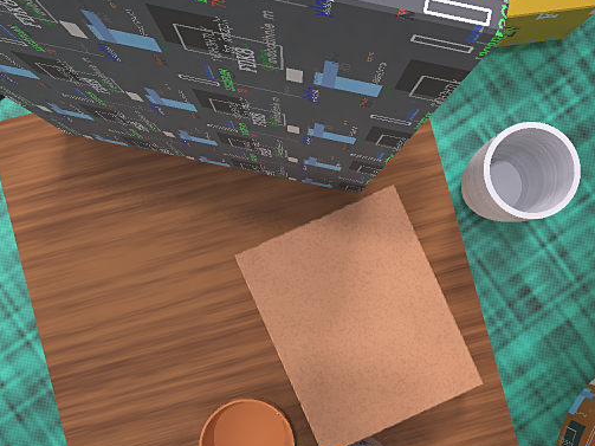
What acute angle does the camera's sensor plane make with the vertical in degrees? 85
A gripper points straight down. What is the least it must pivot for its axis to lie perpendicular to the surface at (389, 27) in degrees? 90
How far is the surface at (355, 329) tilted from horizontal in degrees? 0
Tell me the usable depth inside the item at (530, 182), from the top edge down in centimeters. 5.3
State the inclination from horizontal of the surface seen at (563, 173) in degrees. 89
